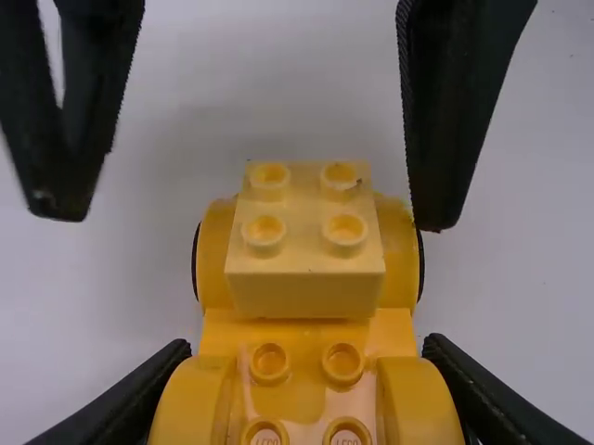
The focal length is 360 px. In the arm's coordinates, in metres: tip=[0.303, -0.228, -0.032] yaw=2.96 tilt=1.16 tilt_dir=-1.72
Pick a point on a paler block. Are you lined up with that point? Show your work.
Paler block: at (304, 292)
Spot straight below the gripper: (306, 357)
Gap right in the picture ≈ 0.001 m
Gap up in the picture ≈ 0.004 m
Picture right, in the arm's axes = (cos(yaw), sin(yaw)) = (cos(2.96), sin(2.96)) = (-0.984, 0.181)
Picture up, in the arm's axes = (-sin(yaw), cos(yaw)) = (-0.181, -0.984)
Move = gap right * picture right + gap up * picture up = 0.001 * (-0.984, 0.181) + 0.004 * (-0.181, -0.984) = (-0.002, -0.004) m
Goal = tip + move = (0.303, -0.228) + (-0.002, -0.004) = (0.301, -0.232) m
Length of the move = sqrt((-0.002)^2 + (-0.004)^2) = 0.004 m
Lined up (within 0.02 m)? 0.004 < 0.02, so yes
